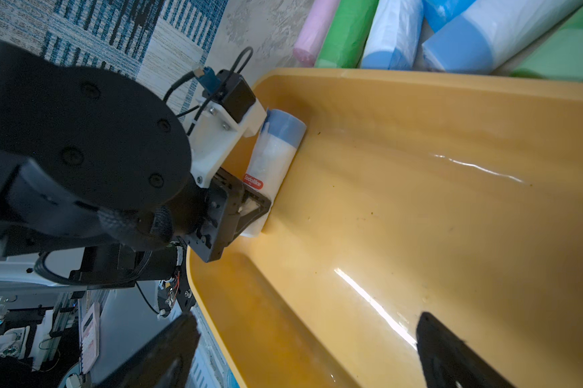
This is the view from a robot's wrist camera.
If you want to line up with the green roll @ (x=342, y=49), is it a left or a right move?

For the green roll @ (x=342, y=49), it's right.

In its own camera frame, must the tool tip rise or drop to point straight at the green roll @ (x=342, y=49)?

Nudge it up.

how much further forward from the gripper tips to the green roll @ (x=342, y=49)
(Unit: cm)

Estimated 22.2cm.

